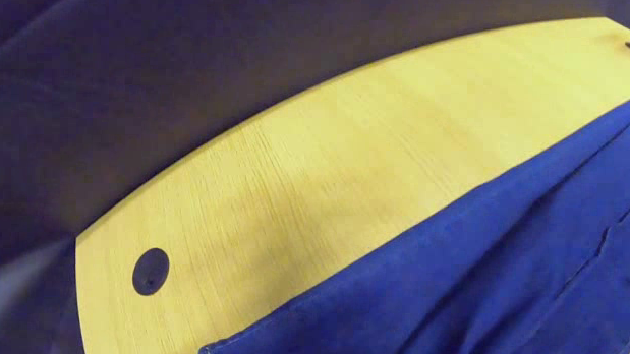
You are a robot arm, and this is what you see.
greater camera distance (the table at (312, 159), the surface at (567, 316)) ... The table at (312, 159)
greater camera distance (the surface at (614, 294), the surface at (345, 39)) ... The surface at (345, 39)
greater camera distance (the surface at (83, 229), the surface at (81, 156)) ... The surface at (83, 229)
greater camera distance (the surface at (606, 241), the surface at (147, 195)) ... The surface at (147, 195)
